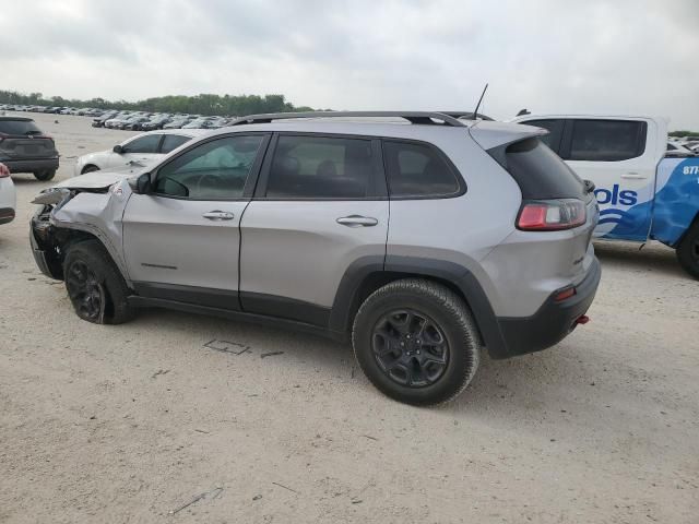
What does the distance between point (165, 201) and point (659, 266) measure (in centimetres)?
619

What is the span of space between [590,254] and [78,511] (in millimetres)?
3232

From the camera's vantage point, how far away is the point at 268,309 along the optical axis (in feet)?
12.8

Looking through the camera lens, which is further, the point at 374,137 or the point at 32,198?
the point at 32,198

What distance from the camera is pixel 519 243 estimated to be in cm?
310

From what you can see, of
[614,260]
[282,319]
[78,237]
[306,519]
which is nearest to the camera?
[306,519]

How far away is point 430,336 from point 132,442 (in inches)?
68.5

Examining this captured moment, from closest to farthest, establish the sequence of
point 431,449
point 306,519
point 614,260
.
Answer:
1. point 306,519
2. point 431,449
3. point 614,260

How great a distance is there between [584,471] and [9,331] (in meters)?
4.22

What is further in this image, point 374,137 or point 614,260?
point 614,260

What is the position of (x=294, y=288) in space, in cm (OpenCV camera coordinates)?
(-36, 17, 377)

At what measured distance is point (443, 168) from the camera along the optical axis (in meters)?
3.36

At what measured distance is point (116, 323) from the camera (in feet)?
15.5

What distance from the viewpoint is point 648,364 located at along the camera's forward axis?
4262 mm

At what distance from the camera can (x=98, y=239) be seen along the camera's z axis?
15.1ft

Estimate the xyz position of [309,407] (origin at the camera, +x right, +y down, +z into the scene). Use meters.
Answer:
(-0.24, 0.89, 3.51)

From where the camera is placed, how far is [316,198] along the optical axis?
12.1ft

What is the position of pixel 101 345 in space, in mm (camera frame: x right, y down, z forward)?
(-1864, 627, 4332)

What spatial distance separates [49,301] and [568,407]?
4461mm

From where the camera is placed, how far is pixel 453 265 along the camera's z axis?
10.6ft

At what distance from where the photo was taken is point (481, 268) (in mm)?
3174

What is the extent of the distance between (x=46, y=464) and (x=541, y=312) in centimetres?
267

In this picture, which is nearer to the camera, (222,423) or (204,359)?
(222,423)
